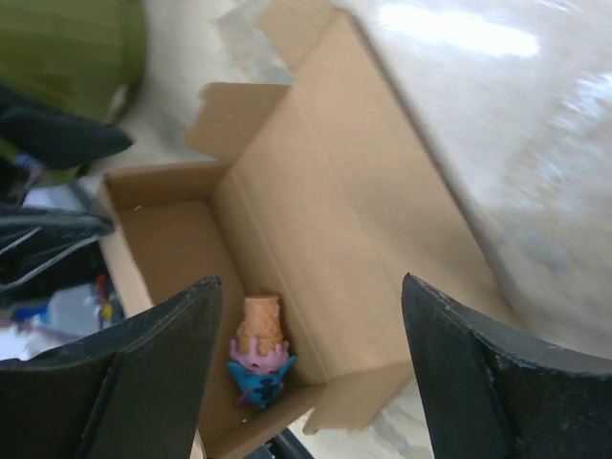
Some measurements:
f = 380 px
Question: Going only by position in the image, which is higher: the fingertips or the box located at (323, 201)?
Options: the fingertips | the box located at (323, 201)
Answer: the box located at (323, 201)

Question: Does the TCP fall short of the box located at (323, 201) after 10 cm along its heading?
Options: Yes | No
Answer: No

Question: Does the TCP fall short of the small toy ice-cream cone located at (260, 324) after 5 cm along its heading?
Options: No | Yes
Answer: No

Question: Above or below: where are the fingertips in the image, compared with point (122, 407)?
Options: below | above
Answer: above

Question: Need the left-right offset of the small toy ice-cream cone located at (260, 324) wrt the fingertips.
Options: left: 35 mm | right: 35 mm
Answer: left: 35 mm

